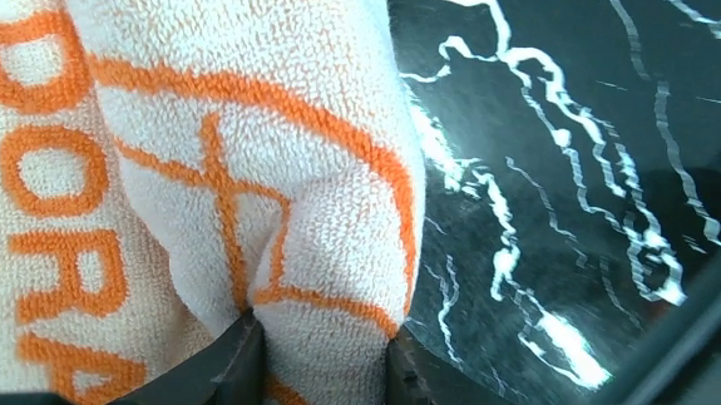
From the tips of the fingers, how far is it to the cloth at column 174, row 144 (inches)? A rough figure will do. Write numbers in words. three inches
